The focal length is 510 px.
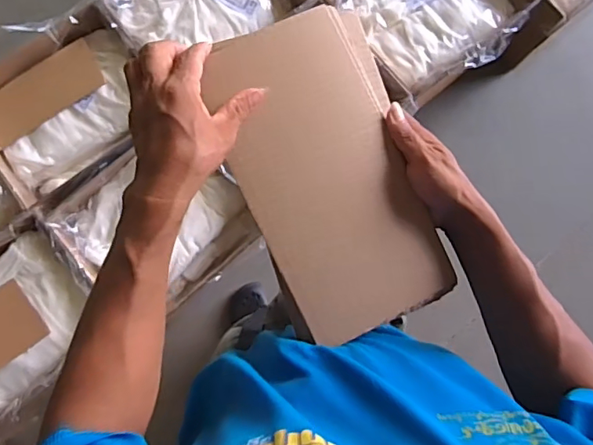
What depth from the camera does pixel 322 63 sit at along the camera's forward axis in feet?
1.533

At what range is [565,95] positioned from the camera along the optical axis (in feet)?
4.726

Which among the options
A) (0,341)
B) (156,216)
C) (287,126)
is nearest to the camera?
(156,216)

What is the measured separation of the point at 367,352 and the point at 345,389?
0.079 meters

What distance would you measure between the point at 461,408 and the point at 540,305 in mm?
162

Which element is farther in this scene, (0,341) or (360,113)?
(0,341)

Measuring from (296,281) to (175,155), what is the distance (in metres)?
0.160

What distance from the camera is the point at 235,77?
1.495 ft

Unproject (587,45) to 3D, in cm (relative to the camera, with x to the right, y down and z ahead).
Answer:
(78.8, -48.2, 135.8)

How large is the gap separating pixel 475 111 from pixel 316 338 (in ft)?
3.888

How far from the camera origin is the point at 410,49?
3.817 ft

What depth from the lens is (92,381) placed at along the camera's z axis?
38.9 centimetres

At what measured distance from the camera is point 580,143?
1.462 metres

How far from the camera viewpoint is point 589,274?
1.593m

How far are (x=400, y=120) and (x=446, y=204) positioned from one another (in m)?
0.089

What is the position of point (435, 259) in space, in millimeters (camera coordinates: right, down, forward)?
(132, 35, 491)

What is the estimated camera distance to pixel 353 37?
0.485 metres

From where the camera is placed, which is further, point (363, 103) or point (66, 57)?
point (66, 57)

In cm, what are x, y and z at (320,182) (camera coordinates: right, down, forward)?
(2.2, -3.6, 46.1)

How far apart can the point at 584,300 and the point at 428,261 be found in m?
1.357

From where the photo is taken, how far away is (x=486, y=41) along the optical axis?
3.780 ft

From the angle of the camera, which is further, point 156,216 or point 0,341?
point 0,341

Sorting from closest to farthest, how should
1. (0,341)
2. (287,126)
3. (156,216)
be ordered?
(156,216), (287,126), (0,341)
